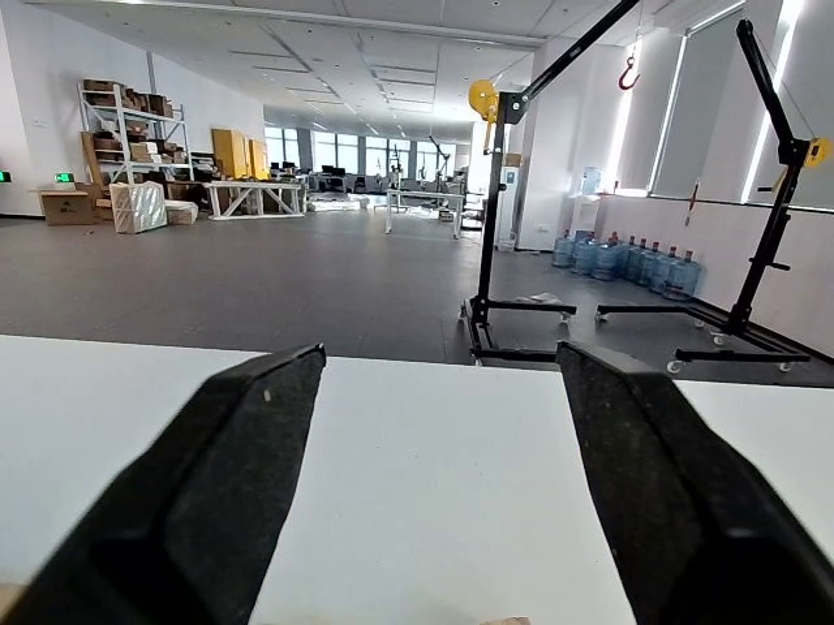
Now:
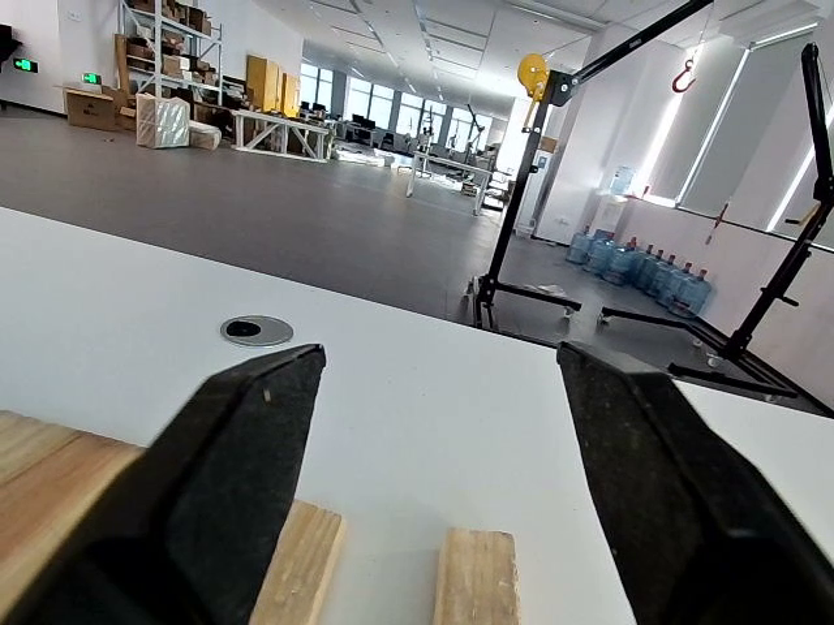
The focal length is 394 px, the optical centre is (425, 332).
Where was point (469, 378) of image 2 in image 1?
[466, 426]
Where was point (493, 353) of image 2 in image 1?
[487, 391]
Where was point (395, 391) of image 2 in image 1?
[388, 458]
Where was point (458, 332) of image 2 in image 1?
[452, 374]
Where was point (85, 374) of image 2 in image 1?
[55, 507]
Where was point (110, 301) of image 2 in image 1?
[80, 416]
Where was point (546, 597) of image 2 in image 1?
out of view
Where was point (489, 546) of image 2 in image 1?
out of view
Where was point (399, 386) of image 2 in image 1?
[392, 451]
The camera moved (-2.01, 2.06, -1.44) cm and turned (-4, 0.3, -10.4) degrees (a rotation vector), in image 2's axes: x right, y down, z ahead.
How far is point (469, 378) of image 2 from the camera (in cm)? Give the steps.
Match in image 1: (466, 426)
Lens distortion: small
Without the rotation = (466, 426) rotated by (4, -0.3, 10.4) degrees = (448, 403)
Parallax in y = 403 − 378 = 25 px
Pixels from centre = 403 − 332 = 71 px
Depth = (focal length × move down − pixels from centre × move ahead) ÷ parallax = (394 × 2.06 − 71 × (-1.44)) ÷ 25 = (811.64 − (-102.24)) ÷ 25 = 913.88 ÷ 25 = 36.6 cm
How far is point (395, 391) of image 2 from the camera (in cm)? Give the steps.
Match in image 1: (388, 458)
Lens distortion: small
Without the rotation = (388, 458) rotated by (4, -0.3, 10.4) degrees = (367, 420)
Parallax in y = 420 − 391 = 29 px
Pixels from centre = 420 − 332 = 88 px
Depth = (focal length × move down − pixels from centre × move ahead) ÷ parallax = (394 × 2.06 − 88 × (-1.44)) ÷ 29 = (811.64 − (-126.72)) ÷ 29 = 938.36 ÷ 29 = 32.4 cm
